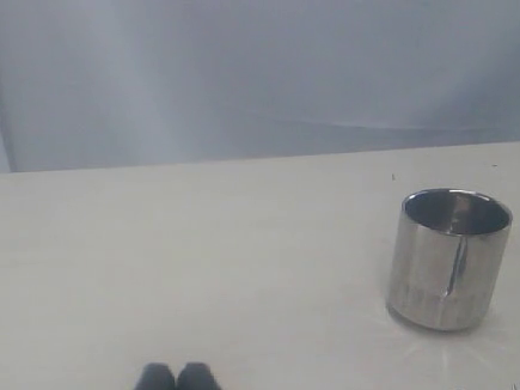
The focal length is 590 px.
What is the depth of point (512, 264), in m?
0.471
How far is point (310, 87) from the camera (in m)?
0.846
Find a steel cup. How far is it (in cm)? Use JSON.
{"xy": [450, 256], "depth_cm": 37.6}
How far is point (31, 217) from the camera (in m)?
0.599
